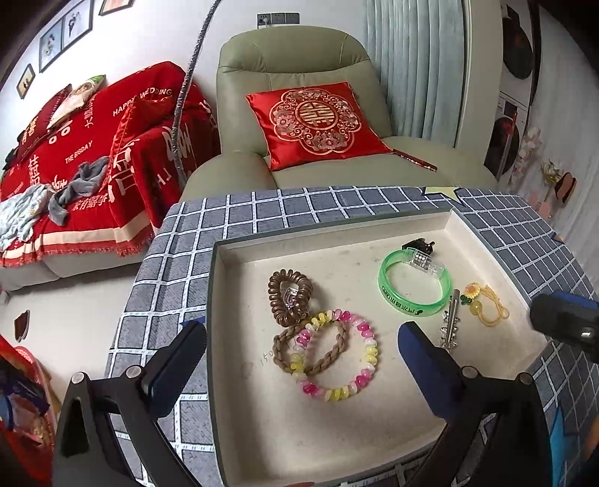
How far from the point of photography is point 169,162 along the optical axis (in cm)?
62.4

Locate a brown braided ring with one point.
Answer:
[310,348]

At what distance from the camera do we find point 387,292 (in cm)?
19.3

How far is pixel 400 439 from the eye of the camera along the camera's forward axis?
113 mm

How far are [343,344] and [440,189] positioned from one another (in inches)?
13.72

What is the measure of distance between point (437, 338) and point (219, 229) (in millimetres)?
279

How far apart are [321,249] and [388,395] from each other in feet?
0.52

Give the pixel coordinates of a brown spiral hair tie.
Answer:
(289, 296)

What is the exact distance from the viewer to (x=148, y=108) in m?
0.60

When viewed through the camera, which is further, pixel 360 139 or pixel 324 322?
pixel 360 139

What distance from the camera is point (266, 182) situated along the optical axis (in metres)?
0.56

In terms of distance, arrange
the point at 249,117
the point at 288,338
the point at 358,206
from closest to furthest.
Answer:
the point at 288,338, the point at 358,206, the point at 249,117

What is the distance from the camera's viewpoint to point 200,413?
135 millimetres

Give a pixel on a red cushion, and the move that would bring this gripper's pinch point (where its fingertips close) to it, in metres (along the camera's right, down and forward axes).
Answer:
(318, 124), offset (0.053, -0.466, 0.536)

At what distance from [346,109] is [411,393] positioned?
0.85m

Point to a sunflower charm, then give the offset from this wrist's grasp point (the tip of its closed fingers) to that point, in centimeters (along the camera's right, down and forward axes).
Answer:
[472,290], offset (17.0, -0.1, 5.3)

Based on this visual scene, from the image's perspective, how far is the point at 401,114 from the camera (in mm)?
931

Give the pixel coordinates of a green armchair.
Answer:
(299, 56)

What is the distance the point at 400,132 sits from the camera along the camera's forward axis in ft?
3.25

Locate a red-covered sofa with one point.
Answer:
(74,150)

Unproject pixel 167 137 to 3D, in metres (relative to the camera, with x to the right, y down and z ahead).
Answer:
(-0.489, -0.429, 0.652)

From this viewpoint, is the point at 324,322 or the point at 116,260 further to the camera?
the point at 116,260

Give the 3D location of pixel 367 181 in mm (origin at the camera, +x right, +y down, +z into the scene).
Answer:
(168, -194, 560)
